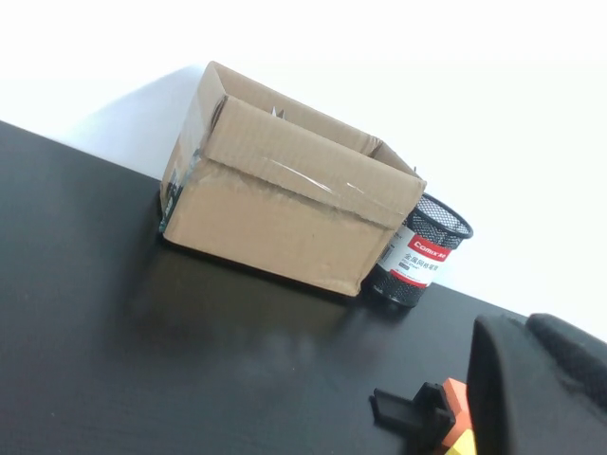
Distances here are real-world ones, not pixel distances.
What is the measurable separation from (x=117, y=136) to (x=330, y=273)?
23.1 centimetres

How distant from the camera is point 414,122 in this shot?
0.590m

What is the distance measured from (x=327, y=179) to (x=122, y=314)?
0.181 m

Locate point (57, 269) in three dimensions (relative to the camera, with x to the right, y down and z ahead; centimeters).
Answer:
(-15.1, 1.8, 36.2)

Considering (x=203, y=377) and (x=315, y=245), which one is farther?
(x=315, y=245)

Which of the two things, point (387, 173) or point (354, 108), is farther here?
point (354, 108)

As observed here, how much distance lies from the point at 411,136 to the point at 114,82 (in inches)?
11.53

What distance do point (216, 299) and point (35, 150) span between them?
0.205m

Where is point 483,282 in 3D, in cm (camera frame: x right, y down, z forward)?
(22.5, 5.3, 71.1)

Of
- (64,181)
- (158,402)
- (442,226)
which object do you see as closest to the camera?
(158,402)

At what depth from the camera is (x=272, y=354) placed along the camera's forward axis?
0.392m

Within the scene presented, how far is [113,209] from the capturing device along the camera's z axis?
45.4 centimetres

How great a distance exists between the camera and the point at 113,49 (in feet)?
1.619

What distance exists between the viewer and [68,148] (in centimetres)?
51.0

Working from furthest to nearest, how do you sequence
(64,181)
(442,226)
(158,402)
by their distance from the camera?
1. (442,226)
2. (64,181)
3. (158,402)

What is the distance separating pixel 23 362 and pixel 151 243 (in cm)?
16.4

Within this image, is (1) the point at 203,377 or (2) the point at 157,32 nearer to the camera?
(1) the point at 203,377

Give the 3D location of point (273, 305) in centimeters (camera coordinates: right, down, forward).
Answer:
(-2.1, 5.1, 44.7)

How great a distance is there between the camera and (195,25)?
500 mm

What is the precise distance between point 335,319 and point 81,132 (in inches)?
11.09

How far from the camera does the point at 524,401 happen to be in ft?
0.252

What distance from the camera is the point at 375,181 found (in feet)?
1.499

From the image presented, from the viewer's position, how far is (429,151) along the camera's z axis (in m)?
0.609
